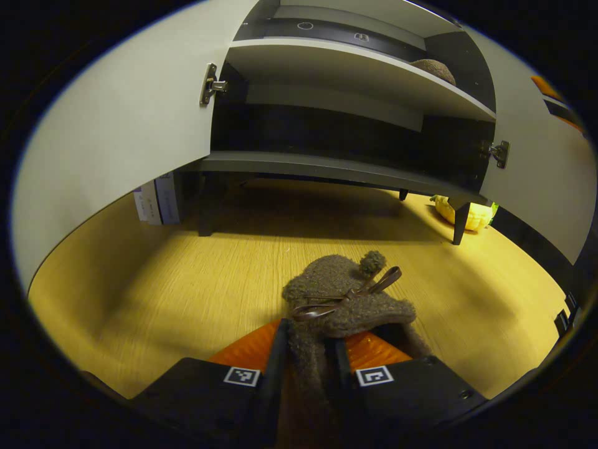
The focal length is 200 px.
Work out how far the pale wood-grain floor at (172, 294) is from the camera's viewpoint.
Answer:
17.0 centimeters
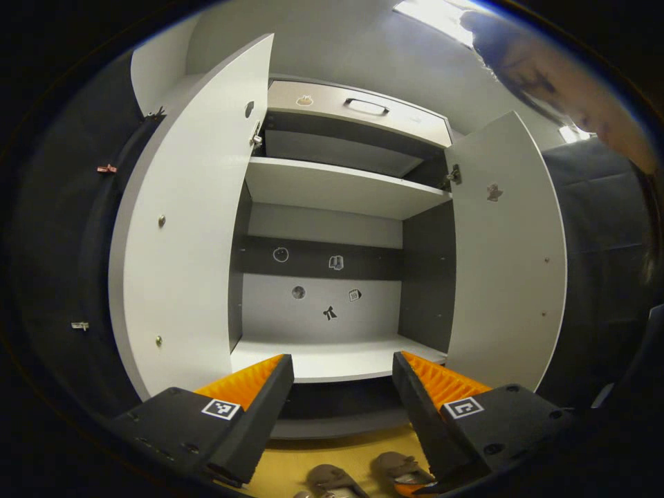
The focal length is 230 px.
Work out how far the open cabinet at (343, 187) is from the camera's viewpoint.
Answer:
51.8 centimeters
